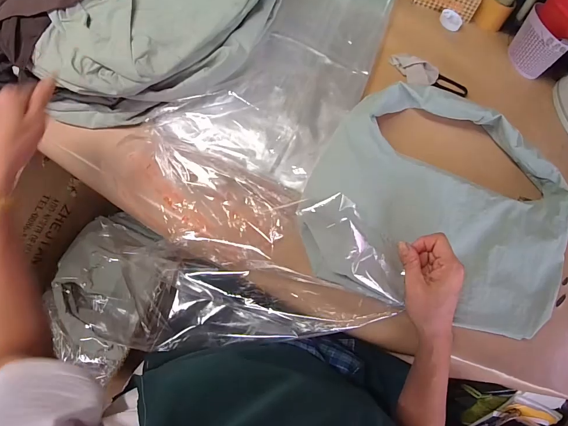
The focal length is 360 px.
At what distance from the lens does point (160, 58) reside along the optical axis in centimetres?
37.6

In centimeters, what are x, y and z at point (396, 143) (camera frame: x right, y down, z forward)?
(16.1, -9.4, 48.3)

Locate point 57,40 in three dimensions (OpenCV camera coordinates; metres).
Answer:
(-0.297, -0.223, 0.362)

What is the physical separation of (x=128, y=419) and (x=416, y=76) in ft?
1.745

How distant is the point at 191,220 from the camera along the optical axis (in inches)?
16.27

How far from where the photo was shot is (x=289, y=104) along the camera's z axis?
0.459 metres

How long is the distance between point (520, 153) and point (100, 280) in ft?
3.084

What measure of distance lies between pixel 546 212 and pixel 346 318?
12.55 inches

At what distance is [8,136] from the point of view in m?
0.230

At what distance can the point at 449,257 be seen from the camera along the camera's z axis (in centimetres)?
35.8

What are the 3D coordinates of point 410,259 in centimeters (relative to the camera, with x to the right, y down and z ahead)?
(14.1, 5.4, 37.9)

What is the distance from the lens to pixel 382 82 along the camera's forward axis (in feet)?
1.571

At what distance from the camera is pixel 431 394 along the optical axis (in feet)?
1.150

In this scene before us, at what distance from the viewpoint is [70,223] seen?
84.6 cm

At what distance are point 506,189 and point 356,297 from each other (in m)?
0.365

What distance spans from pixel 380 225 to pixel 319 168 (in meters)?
0.098

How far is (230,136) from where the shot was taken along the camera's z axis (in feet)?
1.442
